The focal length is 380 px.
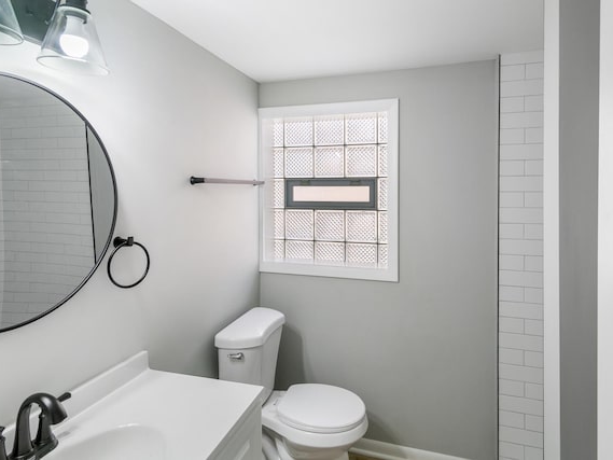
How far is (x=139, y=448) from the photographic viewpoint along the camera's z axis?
1.23 m

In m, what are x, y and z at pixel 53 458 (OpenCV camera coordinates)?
(-0.74, 0.67, 1.12)

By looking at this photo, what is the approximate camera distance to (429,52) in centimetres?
203

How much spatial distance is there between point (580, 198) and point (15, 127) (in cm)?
154

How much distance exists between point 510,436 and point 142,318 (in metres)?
2.06

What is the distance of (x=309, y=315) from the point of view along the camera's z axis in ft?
8.46

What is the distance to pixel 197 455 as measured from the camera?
111 cm

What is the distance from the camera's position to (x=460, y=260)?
88.0 inches

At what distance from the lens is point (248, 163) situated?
2484 millimetres

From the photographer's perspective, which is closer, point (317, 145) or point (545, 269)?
point (545, 269)

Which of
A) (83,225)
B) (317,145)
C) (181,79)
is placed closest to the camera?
(83,225)

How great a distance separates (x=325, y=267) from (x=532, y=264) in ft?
3.99

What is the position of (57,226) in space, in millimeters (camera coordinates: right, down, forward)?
(-819, -11, 1257)

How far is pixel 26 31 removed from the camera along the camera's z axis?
1141 millimetres

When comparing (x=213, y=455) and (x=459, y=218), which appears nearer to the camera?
(x=213, y=455)

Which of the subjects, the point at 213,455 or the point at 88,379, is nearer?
the point at 213,455

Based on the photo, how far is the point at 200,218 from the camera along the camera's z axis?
1.99 metres

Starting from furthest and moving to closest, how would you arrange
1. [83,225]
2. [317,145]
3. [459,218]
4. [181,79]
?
1. [317,145]
2. [459,218]
3. [181,79]
4. [83,225]

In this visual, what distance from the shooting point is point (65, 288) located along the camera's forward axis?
50.1 inches

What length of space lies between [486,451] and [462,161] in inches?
68.3

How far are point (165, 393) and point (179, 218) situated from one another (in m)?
0.78

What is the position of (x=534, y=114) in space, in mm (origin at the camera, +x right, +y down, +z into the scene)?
(1245, -628, 2031)

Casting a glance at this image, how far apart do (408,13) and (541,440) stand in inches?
90.2
